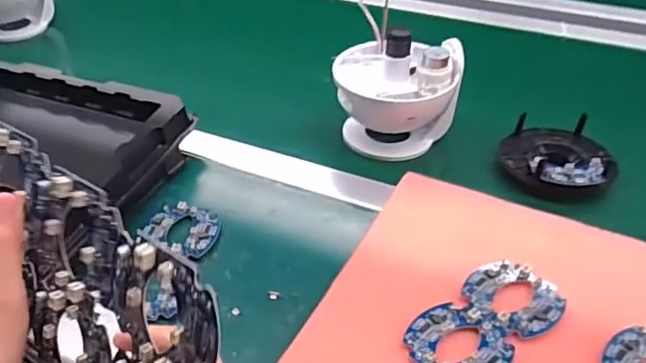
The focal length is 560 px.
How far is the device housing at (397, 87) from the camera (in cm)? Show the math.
Edge pixels: (331, 72), (464, 72)
True span ≈ 13.4 cm
Span in the image = 464 − 331 = 133 px
Depth = focal length × true span / span in the image = 560 × 13.4 / 133 = 56.4 cm
